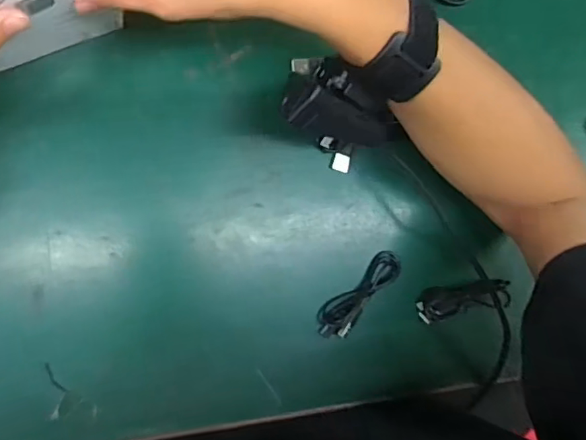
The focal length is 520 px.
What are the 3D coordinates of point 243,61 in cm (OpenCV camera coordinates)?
(-3.9, -12.0, 38.8)

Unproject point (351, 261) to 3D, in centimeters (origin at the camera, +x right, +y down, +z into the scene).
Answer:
(4.3, 3.2, 41.9)

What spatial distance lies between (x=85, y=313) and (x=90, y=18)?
21.1 centimetres

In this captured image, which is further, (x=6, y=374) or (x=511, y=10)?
(x=511, y=10)

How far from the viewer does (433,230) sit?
1.395ft

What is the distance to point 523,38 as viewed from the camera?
45.6 centimetres

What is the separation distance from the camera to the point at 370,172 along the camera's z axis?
418 mm

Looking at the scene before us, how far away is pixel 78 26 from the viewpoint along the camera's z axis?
34.3 cm

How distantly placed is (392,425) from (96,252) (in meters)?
0.24

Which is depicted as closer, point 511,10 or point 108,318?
point 108,318

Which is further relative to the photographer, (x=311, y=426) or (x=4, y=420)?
(x=311, y=426)

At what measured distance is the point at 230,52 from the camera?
0.39 m

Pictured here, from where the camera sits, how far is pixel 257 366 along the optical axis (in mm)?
395

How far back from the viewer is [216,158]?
389mm

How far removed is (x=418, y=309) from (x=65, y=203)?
0.28 meters

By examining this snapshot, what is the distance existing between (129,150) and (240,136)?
0.279 ft

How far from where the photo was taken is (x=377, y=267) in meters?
0.42

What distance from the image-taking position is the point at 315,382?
401 millimetres

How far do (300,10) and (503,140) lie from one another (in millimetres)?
155

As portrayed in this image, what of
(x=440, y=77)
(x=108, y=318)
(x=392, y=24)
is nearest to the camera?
(x=392, y=24)

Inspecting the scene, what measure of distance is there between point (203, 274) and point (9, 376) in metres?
0.15

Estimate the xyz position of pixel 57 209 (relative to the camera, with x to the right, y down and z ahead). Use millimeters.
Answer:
(-169, -7, 351)

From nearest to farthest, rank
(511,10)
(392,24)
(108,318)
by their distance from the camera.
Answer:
(392,24) → (108,318) → (511,10)
